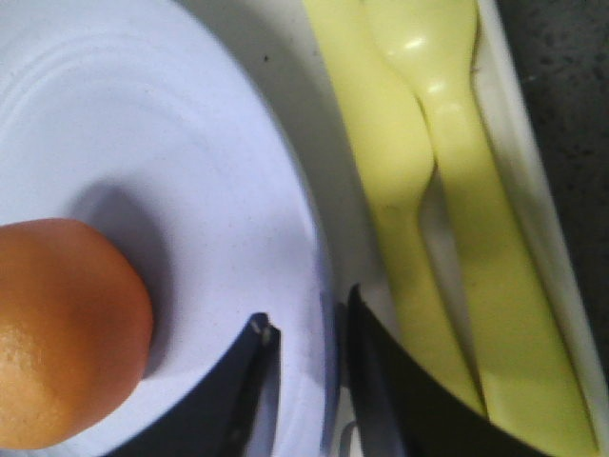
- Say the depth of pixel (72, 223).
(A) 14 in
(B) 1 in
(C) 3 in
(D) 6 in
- D
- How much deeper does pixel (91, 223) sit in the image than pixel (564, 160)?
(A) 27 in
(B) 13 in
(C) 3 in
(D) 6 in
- C
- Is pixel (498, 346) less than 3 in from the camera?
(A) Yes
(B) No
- B
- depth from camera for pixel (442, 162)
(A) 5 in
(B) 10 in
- A
